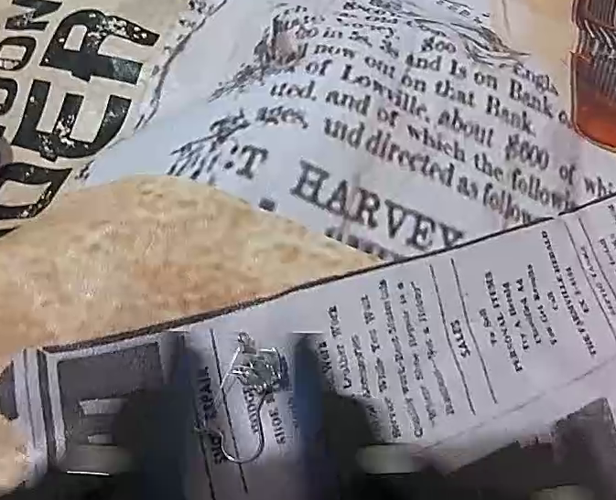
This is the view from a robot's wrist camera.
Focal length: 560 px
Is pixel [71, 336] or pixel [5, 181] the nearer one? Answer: Pixel [71, 336] is in front.
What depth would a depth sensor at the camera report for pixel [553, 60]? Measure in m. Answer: Roughly 0.190 m from the viewpoint.
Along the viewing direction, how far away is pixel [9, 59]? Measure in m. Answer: It's 0.190 m away.
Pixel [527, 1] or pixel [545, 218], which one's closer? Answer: Pixel [545, 218], it seems.
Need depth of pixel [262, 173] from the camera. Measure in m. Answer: The camera is 0.140 m from pixel [262, 173].
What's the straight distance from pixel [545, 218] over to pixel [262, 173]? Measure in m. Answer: The distance is about 0.086 m.
